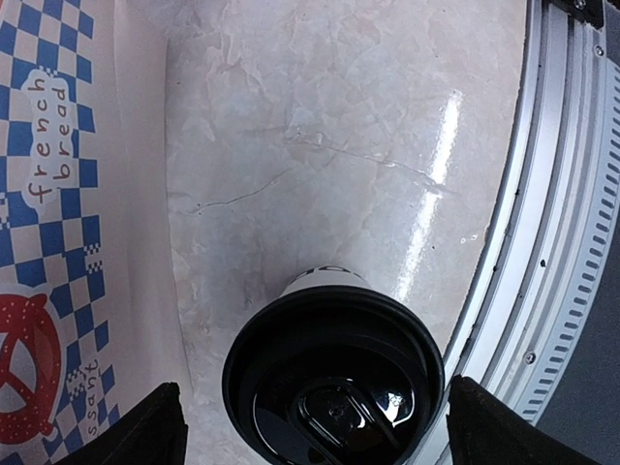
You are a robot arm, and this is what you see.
For which would a laser rangefinder at the camera measure a shorter light flight time: the aluminium table rail seen at [542, 242] or the cup seen at [334, 378]? -> the cup
Which way, right or left, should the robot turn its wrist to bring the aluminium table rail seen at [542, 242] to the middle of the picture? -> right
If a background remover erased everything farther away than the nearer of the aluminium table rail seen at [542, 242] and the cup seen at [334, 378], would the aluminium table rail seen at [542, 242] be erased? -> yes
If one person said the cup seen at [334, 378] is left of the aluminium table rail seen at [542, 242] and another said the aluminium table rail seen at [542, 242] is left of the cup seen at [334, 378], which claim would be wrong, the second claim or the first claim? -> the second claim
Suppose the picture is drawn on a screen starting at its top row. Which shows up first, the aluminium table rail seen at [542, 242] or the cup seen at [334, 378]? -> the aluminium table rail
